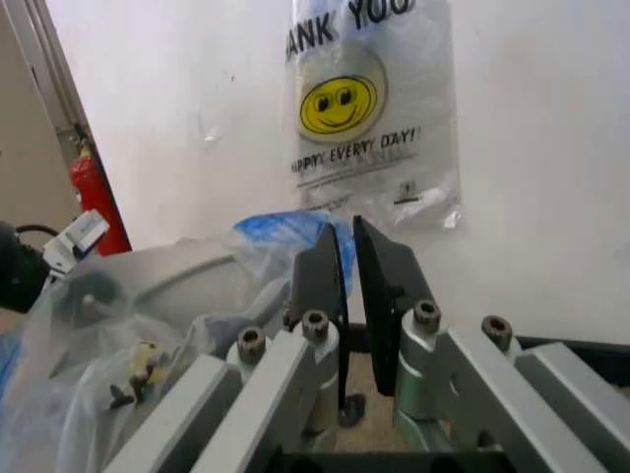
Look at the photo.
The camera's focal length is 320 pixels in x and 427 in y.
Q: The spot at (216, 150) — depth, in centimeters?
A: Roughly 68.1 centimeters.
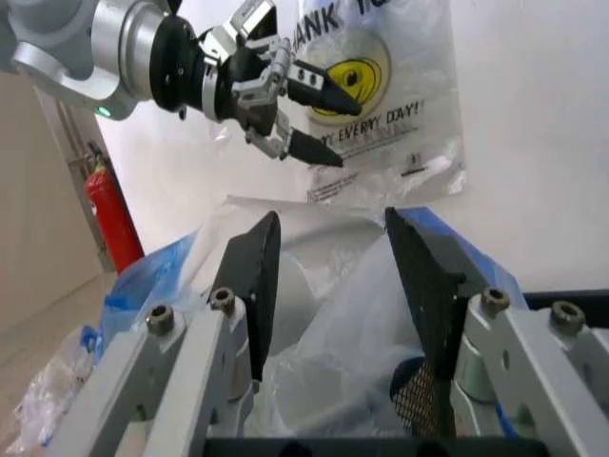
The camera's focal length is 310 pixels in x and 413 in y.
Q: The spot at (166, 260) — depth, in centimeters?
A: Roughly 30.6 centimeters.
